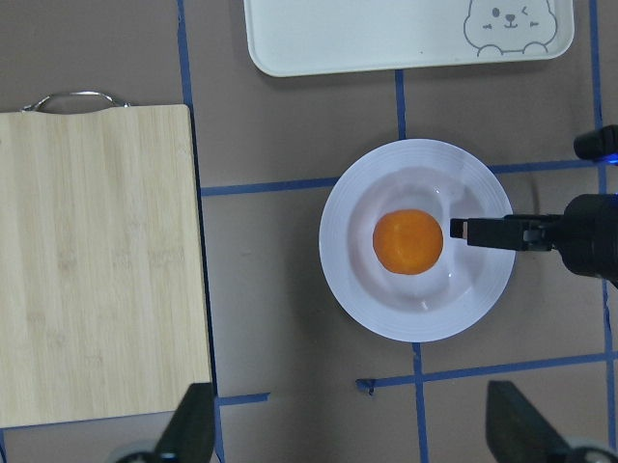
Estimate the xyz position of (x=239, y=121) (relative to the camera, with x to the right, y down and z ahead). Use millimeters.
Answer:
(-81, -127, 505)

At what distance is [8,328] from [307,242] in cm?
33.9

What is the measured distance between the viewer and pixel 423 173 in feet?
1.653

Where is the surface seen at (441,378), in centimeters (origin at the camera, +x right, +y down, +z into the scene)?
(15.7, 17.5, 53.9)

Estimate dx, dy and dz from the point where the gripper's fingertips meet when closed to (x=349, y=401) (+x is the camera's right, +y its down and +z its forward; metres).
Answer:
(0.032, 0.142, 0.369)

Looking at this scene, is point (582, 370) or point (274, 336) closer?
point (274, 336)

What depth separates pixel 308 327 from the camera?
0.522 meters

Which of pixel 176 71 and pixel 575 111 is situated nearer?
pixel 176 71

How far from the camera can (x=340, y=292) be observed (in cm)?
49.2

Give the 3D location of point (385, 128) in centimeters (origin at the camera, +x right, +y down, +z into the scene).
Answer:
(8.6, -12.2, 52.1)

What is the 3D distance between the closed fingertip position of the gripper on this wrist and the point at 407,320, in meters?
0.363

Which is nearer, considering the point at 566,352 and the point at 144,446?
the point at 144,446

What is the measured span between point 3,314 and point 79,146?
7.91 inches

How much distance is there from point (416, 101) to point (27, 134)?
43.3 cm

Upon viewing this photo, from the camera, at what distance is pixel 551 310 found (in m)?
0.548

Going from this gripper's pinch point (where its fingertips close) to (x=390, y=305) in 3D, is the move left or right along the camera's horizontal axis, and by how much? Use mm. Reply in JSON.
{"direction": "right", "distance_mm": 77}

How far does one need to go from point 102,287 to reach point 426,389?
39.1cm

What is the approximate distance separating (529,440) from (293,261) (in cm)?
41.0

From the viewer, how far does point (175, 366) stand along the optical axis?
19.66 inches

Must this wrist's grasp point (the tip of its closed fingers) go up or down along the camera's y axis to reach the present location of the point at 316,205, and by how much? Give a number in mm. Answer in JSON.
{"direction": "up", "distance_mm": 89}

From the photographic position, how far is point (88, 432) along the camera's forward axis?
0.504 metres

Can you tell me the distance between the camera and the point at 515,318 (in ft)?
1.787

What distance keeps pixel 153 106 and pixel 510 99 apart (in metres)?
0.412

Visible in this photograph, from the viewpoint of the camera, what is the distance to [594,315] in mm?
553

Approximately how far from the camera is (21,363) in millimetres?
486
